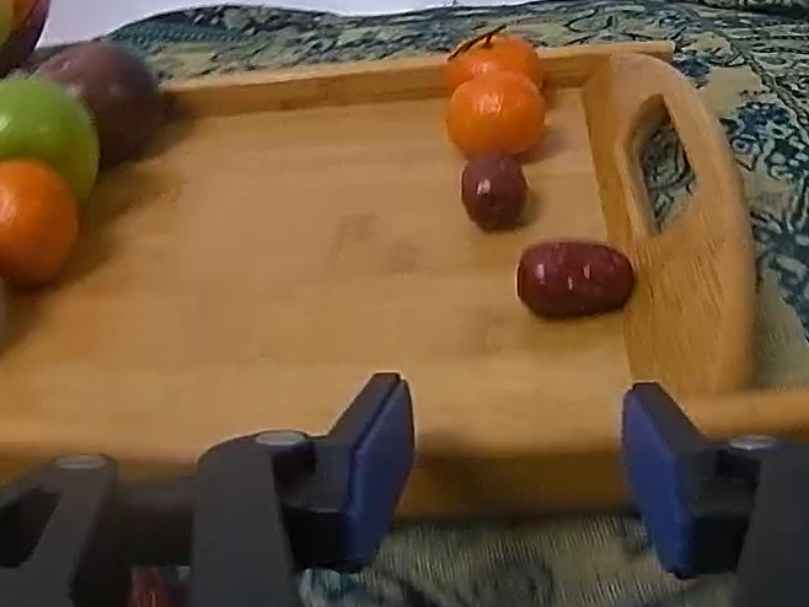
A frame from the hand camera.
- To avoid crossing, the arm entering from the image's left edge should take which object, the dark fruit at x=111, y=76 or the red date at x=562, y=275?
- the dark fruit
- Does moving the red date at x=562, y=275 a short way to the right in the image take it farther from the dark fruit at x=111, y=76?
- yes
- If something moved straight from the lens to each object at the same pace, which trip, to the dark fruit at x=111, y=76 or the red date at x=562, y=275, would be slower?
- the dark fruit
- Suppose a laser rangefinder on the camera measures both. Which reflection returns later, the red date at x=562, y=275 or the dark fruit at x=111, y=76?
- the dark fruit
